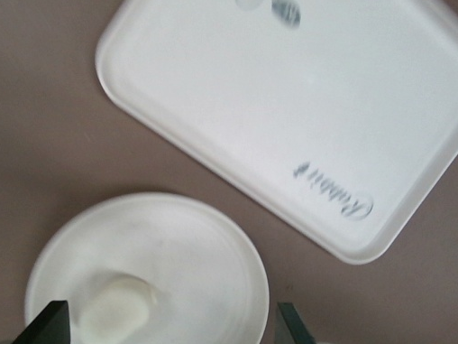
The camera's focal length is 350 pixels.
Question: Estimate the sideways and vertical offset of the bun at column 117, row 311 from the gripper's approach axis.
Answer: To center the bun at column 117, row 311 on the tool axis, the gripper moves 2.1 in left and 2.0 in down.

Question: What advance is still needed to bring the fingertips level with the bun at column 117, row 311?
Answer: The along-axis distance from the fingertips to the bun at column 117, row 311 works out to 4.8 in.

